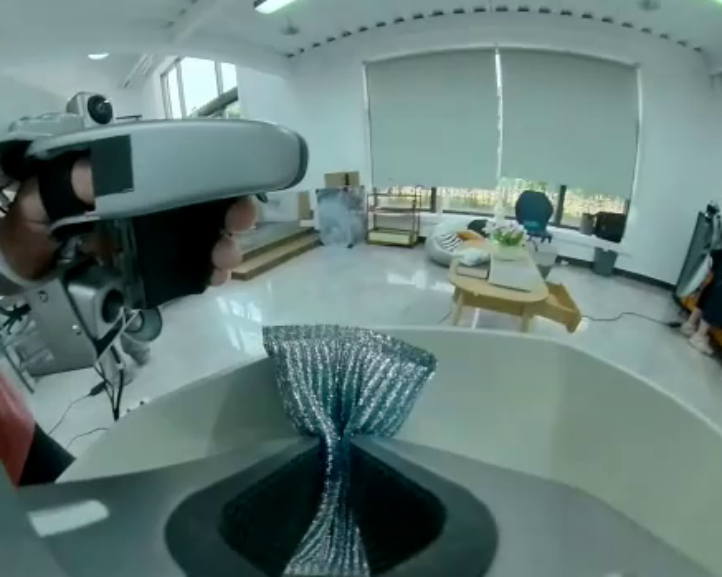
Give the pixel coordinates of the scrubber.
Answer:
(346, 387)

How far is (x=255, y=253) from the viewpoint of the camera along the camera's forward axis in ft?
9.80

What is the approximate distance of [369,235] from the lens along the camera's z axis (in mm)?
3467

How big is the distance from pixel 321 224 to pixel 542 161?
2952mm

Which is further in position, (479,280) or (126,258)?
(479,280)

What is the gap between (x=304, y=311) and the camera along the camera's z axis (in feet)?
6.47

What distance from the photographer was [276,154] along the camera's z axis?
0.281 ft

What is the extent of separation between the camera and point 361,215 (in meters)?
3.46

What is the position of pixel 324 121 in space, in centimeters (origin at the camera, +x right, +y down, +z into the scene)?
(-48.8, -245.2, 331.6)

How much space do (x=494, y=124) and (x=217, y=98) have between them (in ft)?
15.95

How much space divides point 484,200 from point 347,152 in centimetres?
197.7

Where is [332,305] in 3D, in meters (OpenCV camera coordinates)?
(-0.233, 0.137, 2.059)

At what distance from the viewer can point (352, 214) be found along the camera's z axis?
3.35 m

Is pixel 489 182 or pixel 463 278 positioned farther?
pixel 489 182

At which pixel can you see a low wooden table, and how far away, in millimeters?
(519, 288), 1044 millimeters

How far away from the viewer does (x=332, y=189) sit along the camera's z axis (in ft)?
10.67

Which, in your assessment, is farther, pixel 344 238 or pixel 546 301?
pixel 344 238

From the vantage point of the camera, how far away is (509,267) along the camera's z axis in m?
1.12

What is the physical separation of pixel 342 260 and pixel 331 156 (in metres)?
1.74
